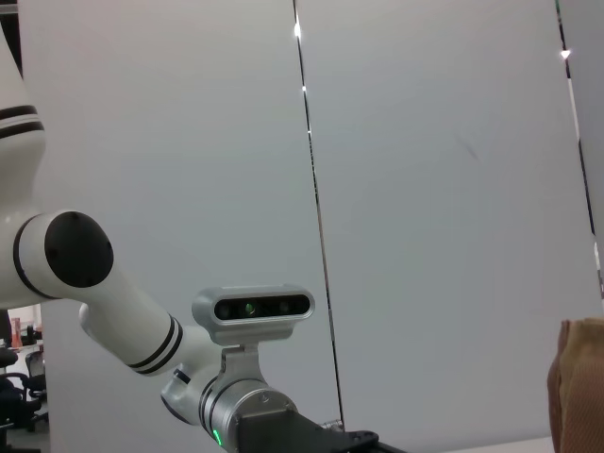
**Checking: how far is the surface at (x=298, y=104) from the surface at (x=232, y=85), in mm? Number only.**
102

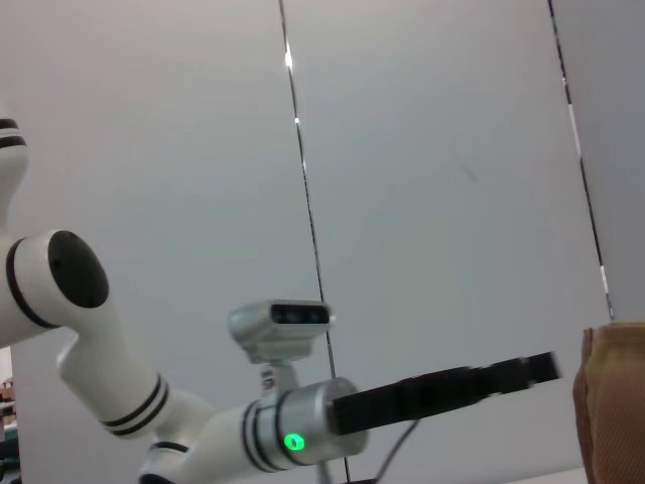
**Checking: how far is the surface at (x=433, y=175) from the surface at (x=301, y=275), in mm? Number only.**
241

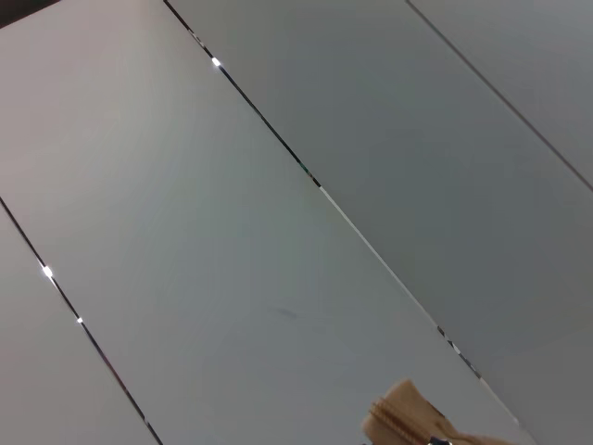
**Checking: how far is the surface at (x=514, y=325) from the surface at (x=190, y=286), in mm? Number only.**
445

